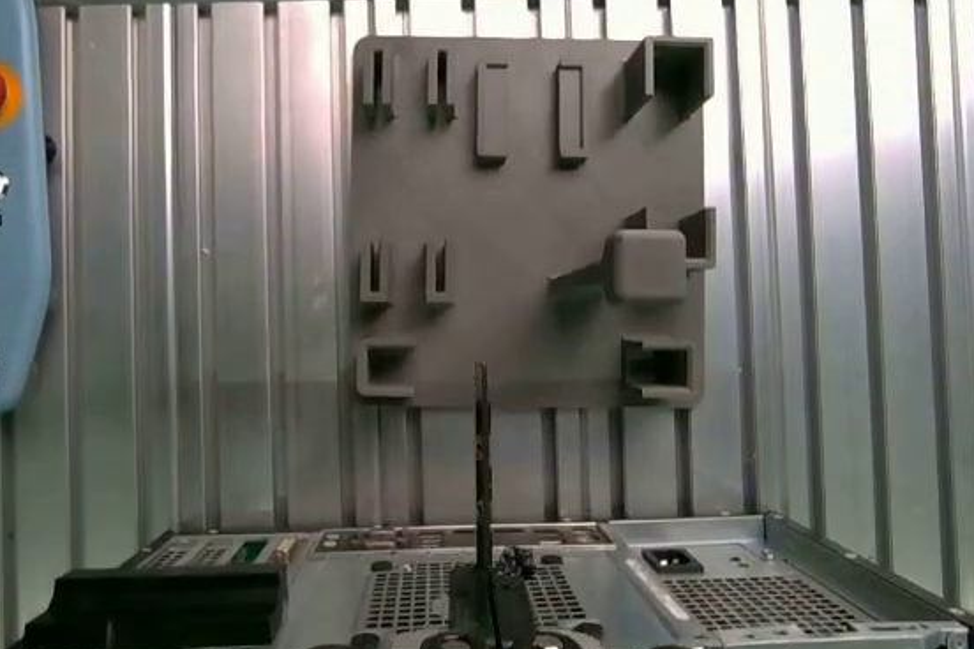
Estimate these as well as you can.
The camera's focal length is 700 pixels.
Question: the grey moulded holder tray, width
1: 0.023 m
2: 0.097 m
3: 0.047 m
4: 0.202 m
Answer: 4

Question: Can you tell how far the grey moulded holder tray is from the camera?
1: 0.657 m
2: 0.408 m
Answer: 2

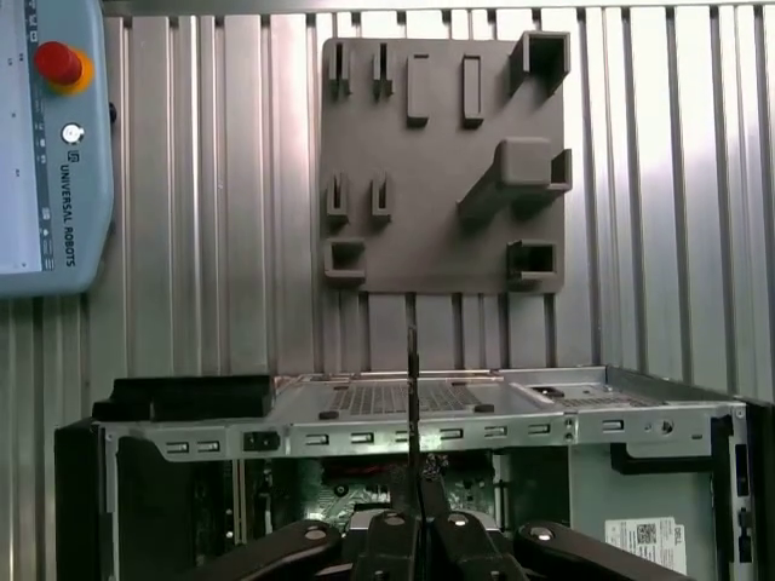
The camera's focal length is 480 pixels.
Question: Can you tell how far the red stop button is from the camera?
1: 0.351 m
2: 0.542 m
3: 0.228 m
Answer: 1

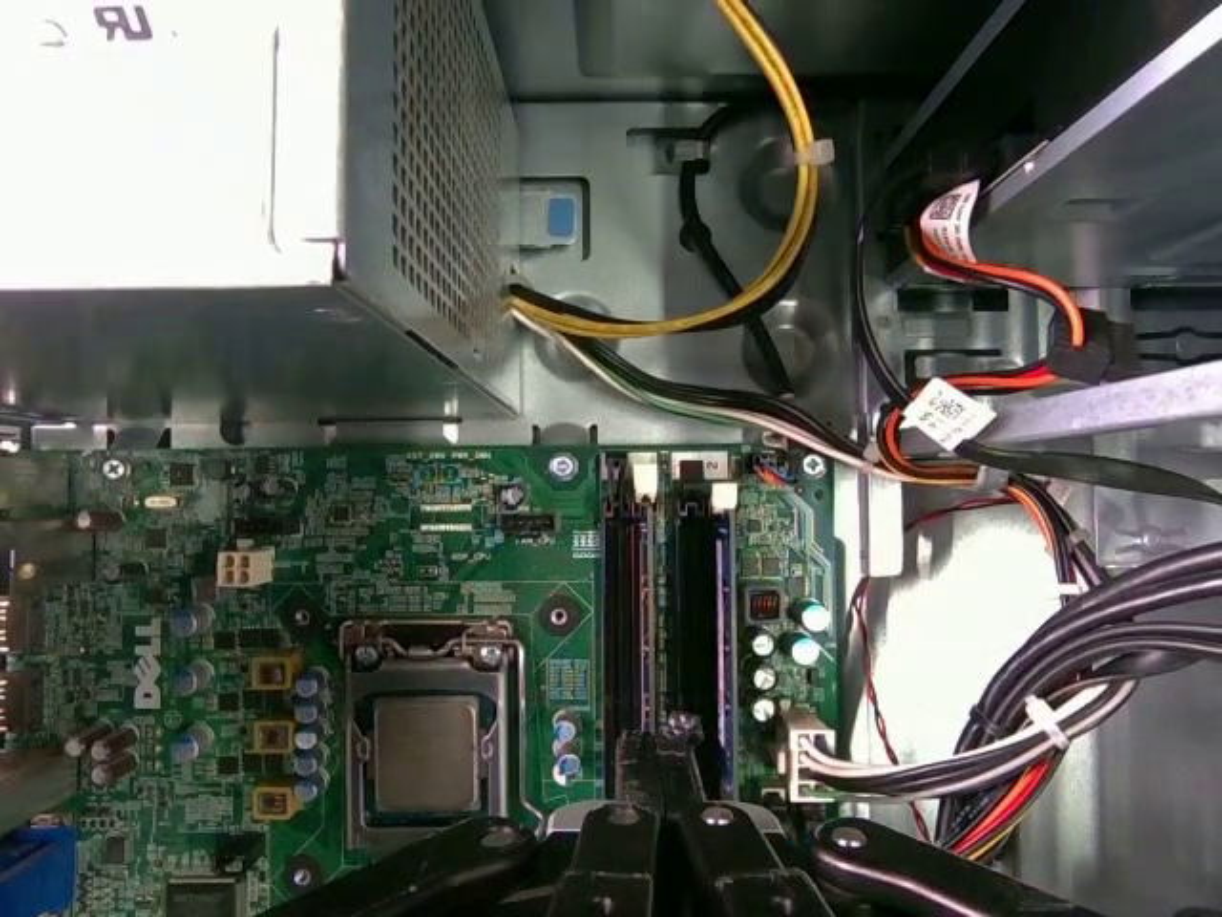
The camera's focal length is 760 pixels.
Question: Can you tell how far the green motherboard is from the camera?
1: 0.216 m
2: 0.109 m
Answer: 1

